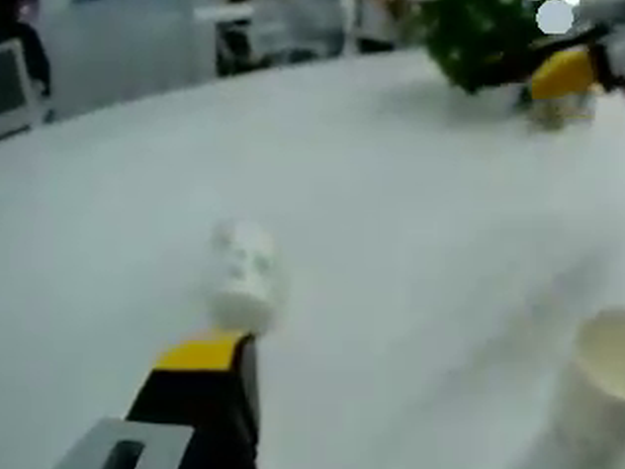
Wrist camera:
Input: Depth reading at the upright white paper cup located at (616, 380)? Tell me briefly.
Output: Somewhere near 16.6 cm.
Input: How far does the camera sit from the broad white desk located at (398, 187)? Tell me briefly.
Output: Around 56.7 cm.
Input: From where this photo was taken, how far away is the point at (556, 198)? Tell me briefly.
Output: Looks like 50.9 cm.
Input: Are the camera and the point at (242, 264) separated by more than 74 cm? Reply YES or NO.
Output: NO
